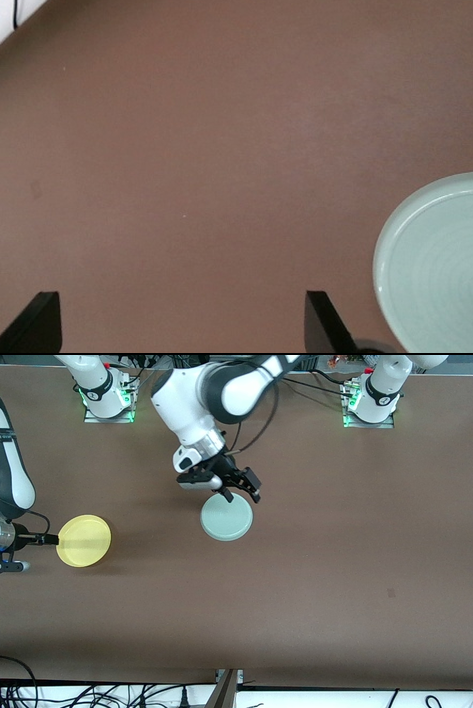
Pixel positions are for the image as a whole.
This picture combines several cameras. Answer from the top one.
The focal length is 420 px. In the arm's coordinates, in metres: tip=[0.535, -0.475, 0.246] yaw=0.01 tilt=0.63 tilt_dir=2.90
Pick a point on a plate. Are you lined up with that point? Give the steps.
Plate: pixel (469, 273)
Where the gripper would land if lowered straight down: (362, 223)
Offset right in the picture ≈ 0.083 m
Offset up in the picture ≈ -0.034 m
Picture right, in the arm's axes = (cos(yaw), sin(yaw)) = (cos(0.01), sin(0.01)) = (1.000, 0.010)
Picture up, in the arm's axes = (-sin(yaw), cos(yaw)) = (-0.010, 1.000)
Move = offset right · picture right + offset up · picture up = 0.083 · (1.000, 0.010) + (-0.034) · (-0.010, 1.000) = (0.083, -0.033) m
Target = tip + move = (0.535, -0.475) + (0.083, -0.033) = (0.618, -0.508) m
Length of the move = √(0.083² + (-0.033)²) = 0.089 m
Lined up (within 0.02 m)? 0.089 ≥ 0.02, so no
